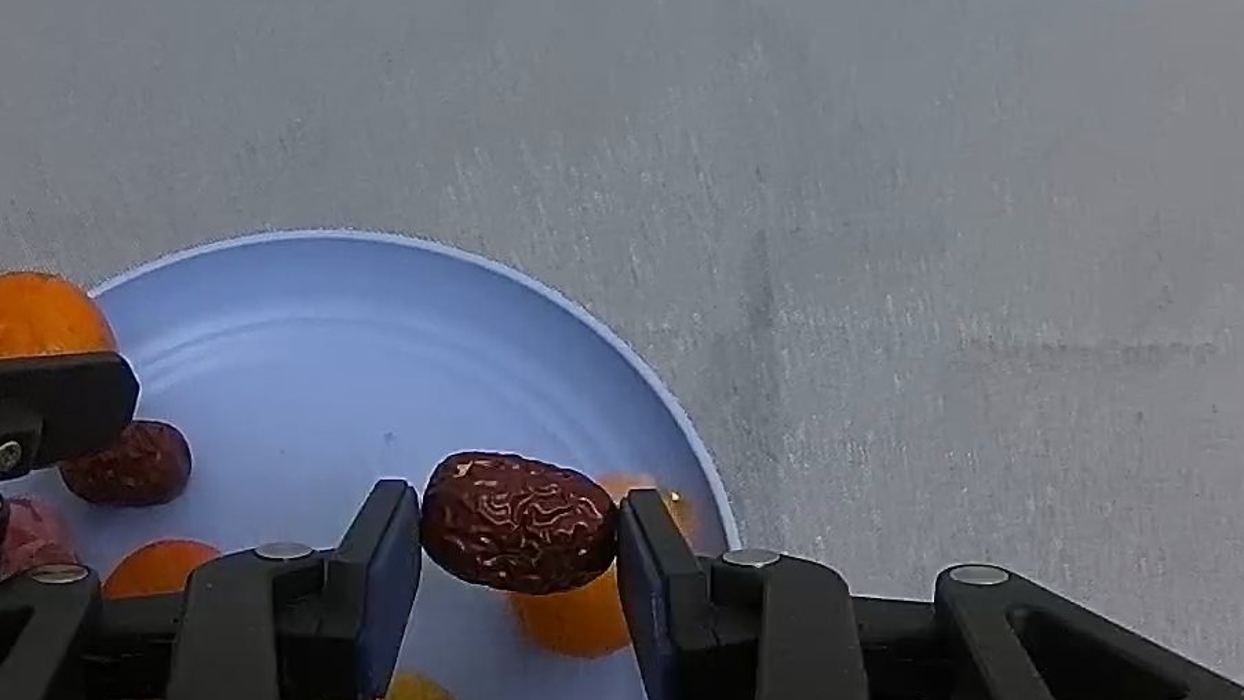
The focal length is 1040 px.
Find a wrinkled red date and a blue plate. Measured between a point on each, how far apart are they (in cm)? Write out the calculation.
Wrinkled red date: pixel (502, 524), depth ~ 13.7 cm
Blue plate: pixel (318, 368), depth ~ 26.4 cm
Gap in the image plane ~ 5.0 cm
Depth gap = 26.4 - 13.7 = 12.7 cm
Straight-line distance = sqrt(gap in the image plane**2 + depth gap**2) = sqrt(5.0**2 + 12.7**2) = 13.6 cm
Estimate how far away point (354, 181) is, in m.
0.315
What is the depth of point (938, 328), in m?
0.269
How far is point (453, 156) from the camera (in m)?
0.319
